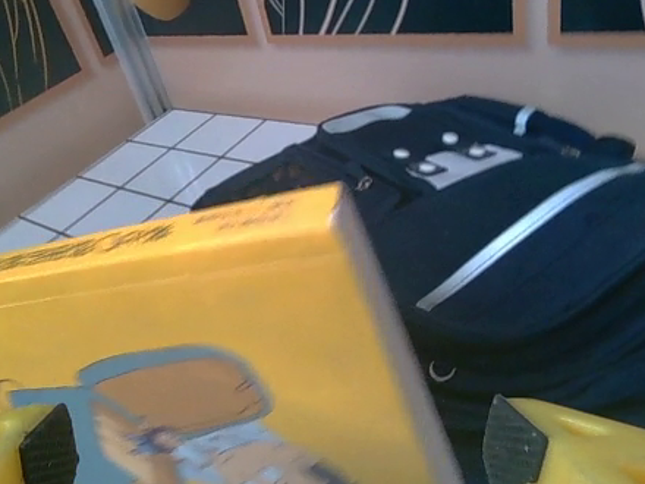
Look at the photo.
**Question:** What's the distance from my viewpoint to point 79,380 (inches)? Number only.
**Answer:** 6.1

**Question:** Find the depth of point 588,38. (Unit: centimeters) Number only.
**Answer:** 54.2

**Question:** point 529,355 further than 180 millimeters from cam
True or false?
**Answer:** true

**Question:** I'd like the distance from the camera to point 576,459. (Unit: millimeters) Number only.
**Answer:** 73

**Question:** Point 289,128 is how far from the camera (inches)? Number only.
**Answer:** 30.4

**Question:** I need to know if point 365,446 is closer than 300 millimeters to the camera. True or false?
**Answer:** true

